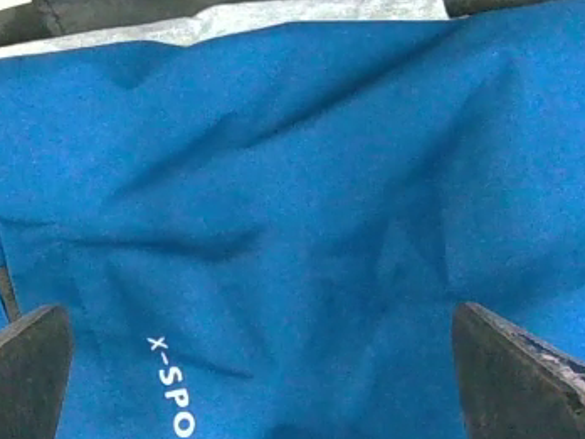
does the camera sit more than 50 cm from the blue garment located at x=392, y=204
nope
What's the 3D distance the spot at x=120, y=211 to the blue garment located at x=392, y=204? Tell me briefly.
Around 10.3 cm, point to point.
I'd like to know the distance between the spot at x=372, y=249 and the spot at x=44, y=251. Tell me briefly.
I'd say 12.3 cm.
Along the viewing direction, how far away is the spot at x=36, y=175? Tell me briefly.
I'd estimate 24.1 cm.
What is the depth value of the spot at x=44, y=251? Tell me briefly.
It's 24.0 cm away.
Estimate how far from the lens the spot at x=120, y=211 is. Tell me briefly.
Close to 24.9 cm.
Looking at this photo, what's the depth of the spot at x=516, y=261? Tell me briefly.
Roughly 22.4 cm.
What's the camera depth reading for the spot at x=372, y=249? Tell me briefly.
Around 25.3 cm.
